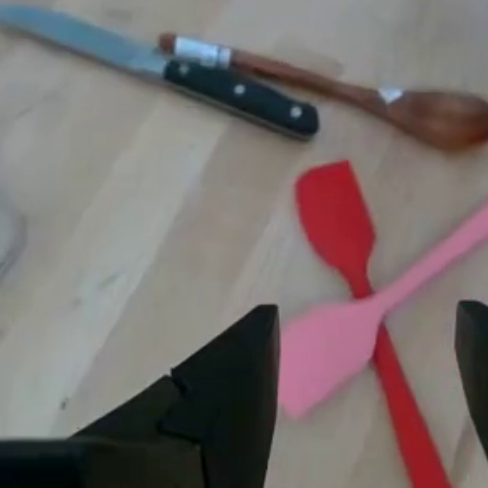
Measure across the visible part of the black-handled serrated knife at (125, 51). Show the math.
Actual span ≈ 21.3 cm
Edge pixels: (2, 5), (318, 125)
Span in pixels = √((318 - 2)² + (125 - 5)²) = 338 px
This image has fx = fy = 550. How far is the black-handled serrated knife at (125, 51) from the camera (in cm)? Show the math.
Depth = focal length × actual span / span in pixels = 550 × 21.3 / 338 = 34.7 cm
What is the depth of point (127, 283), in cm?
28.6
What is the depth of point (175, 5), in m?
0.362
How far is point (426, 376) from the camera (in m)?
0.288
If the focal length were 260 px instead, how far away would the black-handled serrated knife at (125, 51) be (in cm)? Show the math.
Depth = focal length × actual span / span in pixels = 260 × 21.3 / 338 = 16.4 cm
